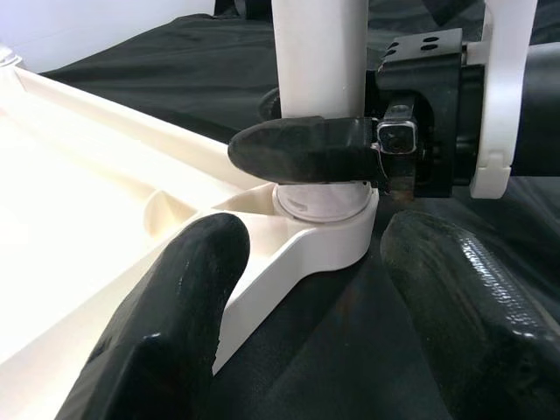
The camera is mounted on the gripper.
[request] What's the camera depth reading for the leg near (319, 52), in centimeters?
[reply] Looking through the camera, the leg near (319, 52) is about 12 cm away.
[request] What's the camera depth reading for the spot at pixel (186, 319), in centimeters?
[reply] Looking through the camera, the spot at pixel (186, 319) is about 6 cm away.
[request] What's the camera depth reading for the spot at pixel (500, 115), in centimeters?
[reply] Looking through the camera, the spot at pixel (500, 115) is about 11 cm away.
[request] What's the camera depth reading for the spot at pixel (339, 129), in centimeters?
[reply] Looking through the camera, the spot at pixel (339, 129) is about 12 cm away.
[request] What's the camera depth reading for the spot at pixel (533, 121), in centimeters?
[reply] Looking through the camera, the spot at pixel (533, 121) is about 11 cm away.
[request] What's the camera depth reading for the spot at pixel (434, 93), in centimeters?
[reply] Looking through the camera, the spot at pixel (434, 93) is about 11 cm away.
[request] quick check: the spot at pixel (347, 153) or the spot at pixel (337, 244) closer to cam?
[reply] Depth-wise, of the spot at pixel (347, 153) and the spot at pixel (337, 244), the nearer is the spot at pixel (347, 153).
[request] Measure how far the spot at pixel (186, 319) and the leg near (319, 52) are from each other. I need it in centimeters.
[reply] The vector from the spot at pixel (186, 319) to the leg near (319, 52) has a length of 10 cm.
